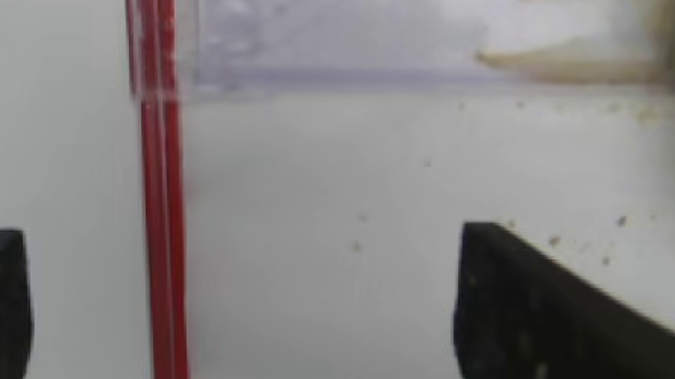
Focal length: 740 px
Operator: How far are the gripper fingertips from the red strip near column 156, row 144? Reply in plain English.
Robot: Straight-line range from the fingertips to the red strip near column 156, row 144: 88 millimetres.
